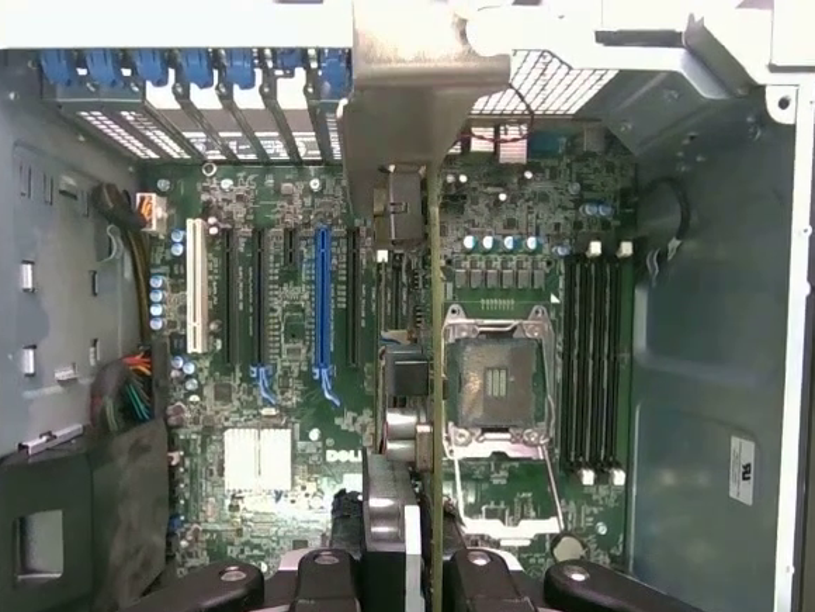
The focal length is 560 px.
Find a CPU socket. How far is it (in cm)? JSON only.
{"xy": [498, 359], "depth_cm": 36.6}
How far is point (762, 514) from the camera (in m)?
0.237
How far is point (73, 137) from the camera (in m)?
0.284
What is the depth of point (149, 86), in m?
0.255
